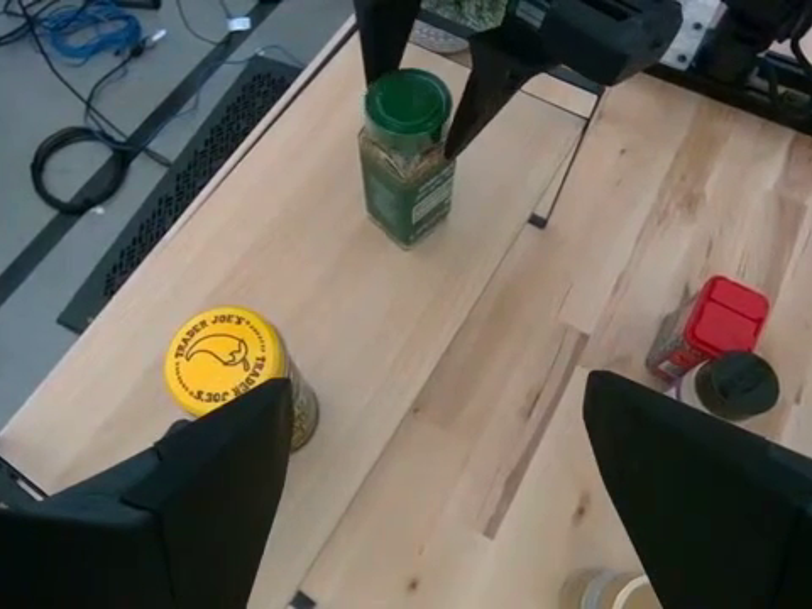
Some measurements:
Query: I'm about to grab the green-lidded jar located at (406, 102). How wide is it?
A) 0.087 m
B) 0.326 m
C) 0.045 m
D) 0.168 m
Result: C
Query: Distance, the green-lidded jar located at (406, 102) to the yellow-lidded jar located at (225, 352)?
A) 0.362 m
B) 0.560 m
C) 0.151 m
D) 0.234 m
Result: C
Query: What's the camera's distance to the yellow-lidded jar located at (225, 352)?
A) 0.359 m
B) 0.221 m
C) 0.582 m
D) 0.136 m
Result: B
